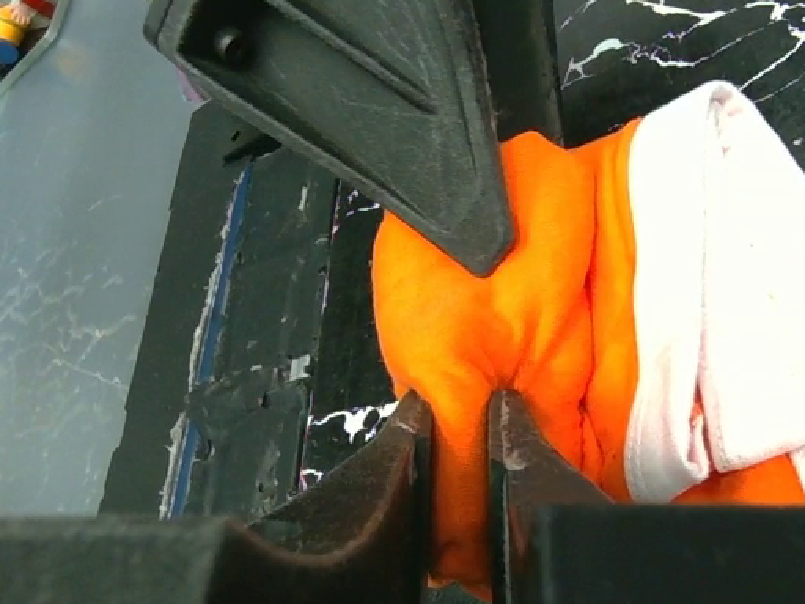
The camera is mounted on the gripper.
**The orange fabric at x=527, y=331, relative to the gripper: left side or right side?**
Right for the orange fabric at x=527, y=331.

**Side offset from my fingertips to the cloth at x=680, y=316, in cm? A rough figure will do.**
Maybe 4cm right.

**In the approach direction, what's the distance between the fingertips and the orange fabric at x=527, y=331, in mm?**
7mm or so.

